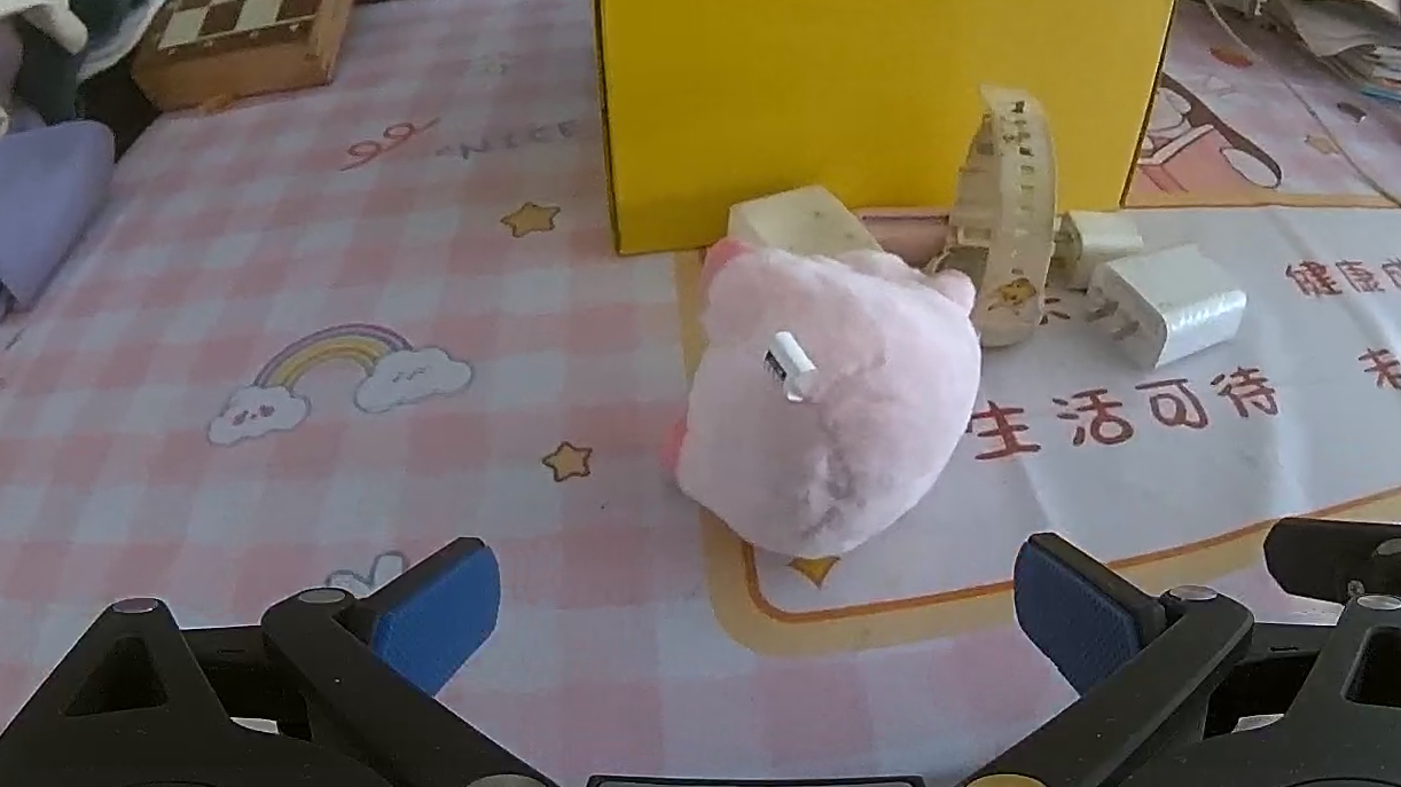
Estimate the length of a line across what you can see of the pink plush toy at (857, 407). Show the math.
True size ~ 7.4 cm
Edge pixels: (693, 374), (964, 429)
Size in the image = sqrt((964 - 693)**2 + (429 - 374)**2) = 277 px
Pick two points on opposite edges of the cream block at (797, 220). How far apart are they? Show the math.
True size ~ 5.0 cm
Edge pixels: (728, 217), (861, 223)
Size in the image = sqrt((861 - 728)**2 + (223 - 217)**2) = 133 px
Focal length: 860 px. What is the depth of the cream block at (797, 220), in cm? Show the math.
Depth = focal length * true size / size in the image = 860 * 5.0 / 133 = 32.3 cm
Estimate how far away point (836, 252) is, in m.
0.302
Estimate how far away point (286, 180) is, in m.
0.393
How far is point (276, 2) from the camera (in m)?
0.453
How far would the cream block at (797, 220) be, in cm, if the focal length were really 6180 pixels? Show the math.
Depth = focal length * true size / size in the image = 6180 * 5.0 / 133 = 232.3 cm
